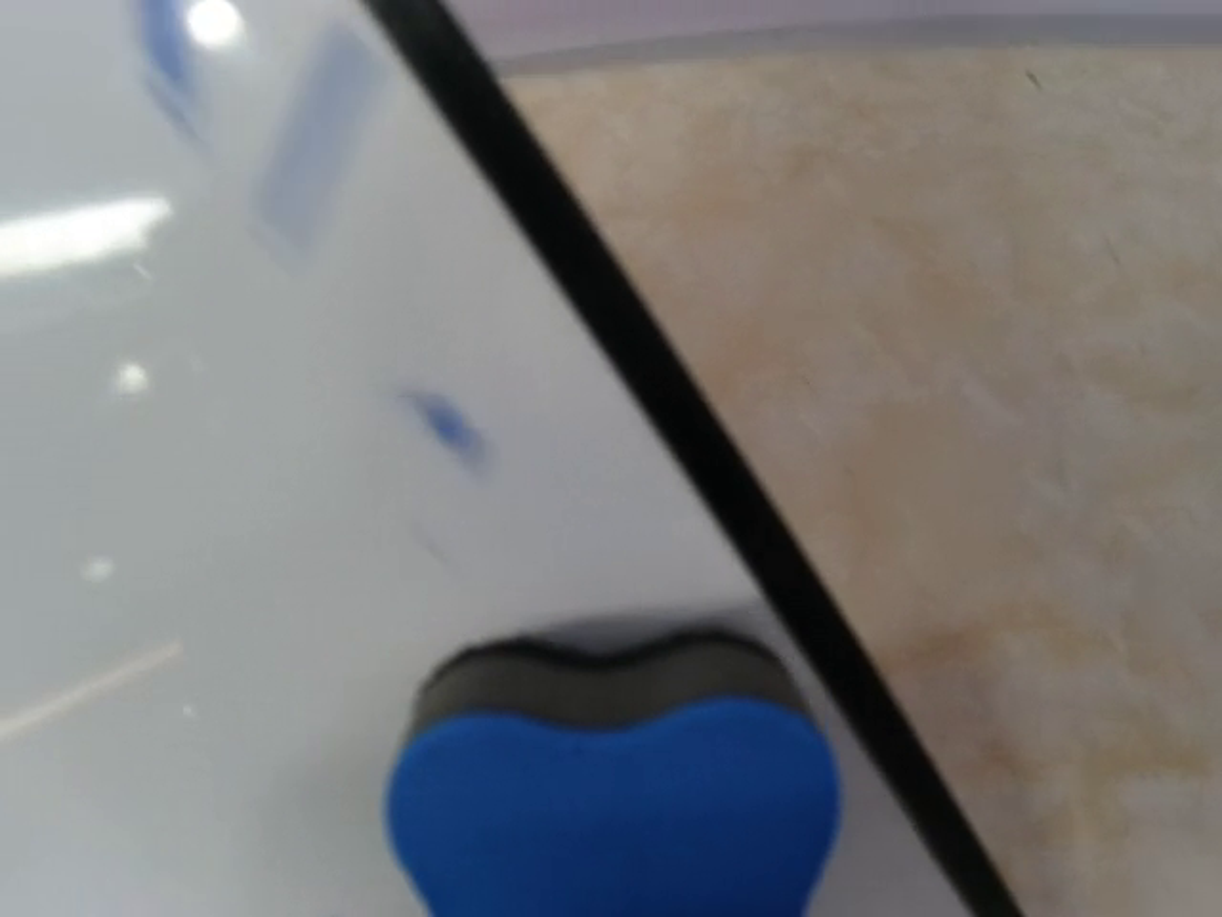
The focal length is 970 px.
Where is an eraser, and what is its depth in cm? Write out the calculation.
Location: (611, 791)
Opposite edges: (392, 771), (837, 771)
Size in the image = 837 - 392 = 445 px
Physical size ≈ 3.7 cm
Depth = focal length * physical size / size in the image = 970 * 3.7 / 445 = 8.1 cm
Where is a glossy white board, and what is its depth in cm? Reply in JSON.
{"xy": [289, 480], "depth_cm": 8.7}
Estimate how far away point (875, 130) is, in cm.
30.2
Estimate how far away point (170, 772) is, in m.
0.095
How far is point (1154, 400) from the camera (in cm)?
22.7
